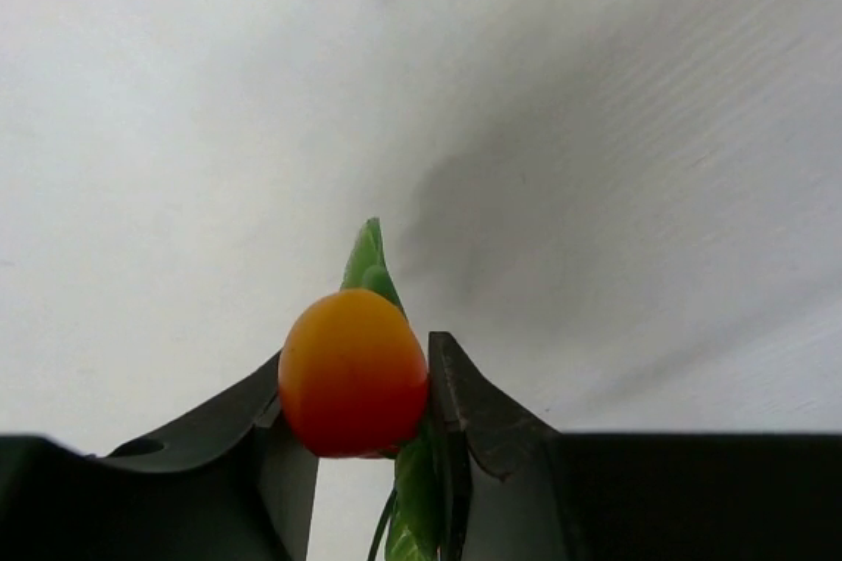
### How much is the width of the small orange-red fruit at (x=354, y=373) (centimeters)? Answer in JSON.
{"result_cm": 2.6}

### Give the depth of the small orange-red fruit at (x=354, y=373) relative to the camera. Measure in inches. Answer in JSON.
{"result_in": 3.8}

